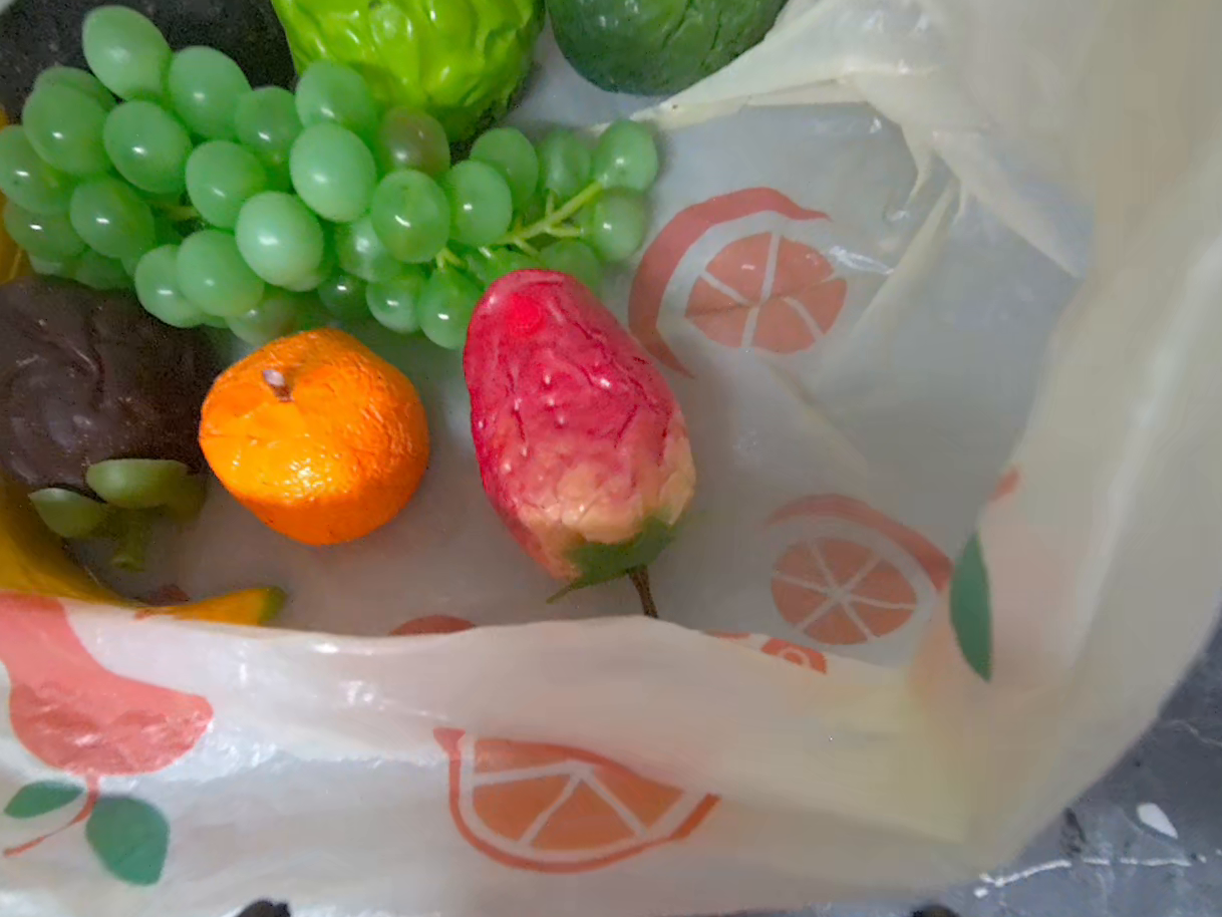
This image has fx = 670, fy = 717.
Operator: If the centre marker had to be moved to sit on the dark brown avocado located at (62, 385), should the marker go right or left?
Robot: left
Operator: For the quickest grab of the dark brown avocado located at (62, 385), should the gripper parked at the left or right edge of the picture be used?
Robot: left
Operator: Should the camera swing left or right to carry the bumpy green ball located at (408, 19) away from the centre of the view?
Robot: right
